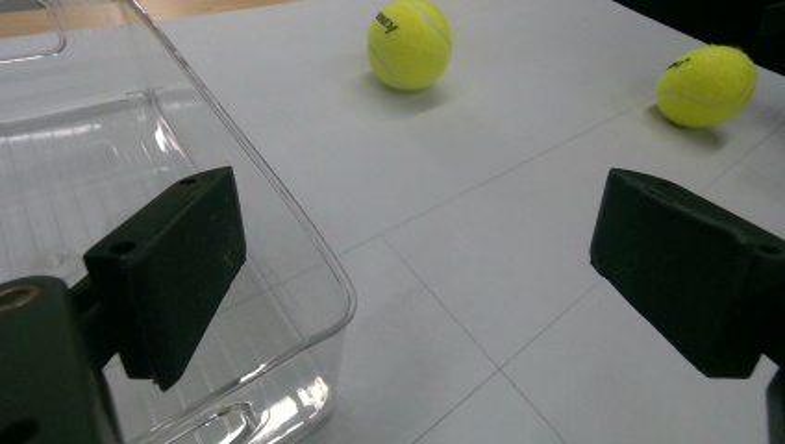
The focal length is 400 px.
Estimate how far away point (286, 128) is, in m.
0.270
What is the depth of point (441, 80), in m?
0.346
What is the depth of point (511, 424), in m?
0.165
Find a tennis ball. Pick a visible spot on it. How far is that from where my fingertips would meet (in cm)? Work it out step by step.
Where the fingertips would meet: pixel (410, 204), depth ≈ 10.8 cm
Tennis ball: pixel (410, 34), depth ≈ 28.3 cm
Ahead = object depth − fingertip depth = 28.3 − 10.8 = 17.5 cm
Right of the fingertips ≈ 0.8 cm
Down from the fingertips ≈ -12.8 cm
Total distance = √(ahead² + right² + down²) = √(17.5² + 0.8² + (-12.8)²) = 21.7 cm
